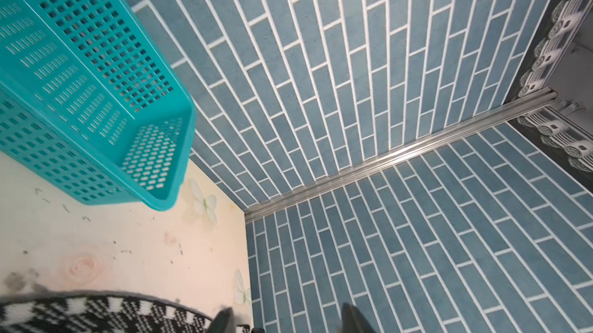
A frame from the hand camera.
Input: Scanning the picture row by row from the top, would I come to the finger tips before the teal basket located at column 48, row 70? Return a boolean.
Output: False.
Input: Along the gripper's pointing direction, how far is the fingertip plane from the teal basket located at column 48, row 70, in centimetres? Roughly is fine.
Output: 30 centimetres or so.
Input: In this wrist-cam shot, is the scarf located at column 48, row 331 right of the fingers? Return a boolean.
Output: False
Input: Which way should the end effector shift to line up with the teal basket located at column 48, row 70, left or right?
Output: Left, I think.
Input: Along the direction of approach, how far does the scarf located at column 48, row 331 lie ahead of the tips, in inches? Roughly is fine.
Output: I'd say 3 inches.
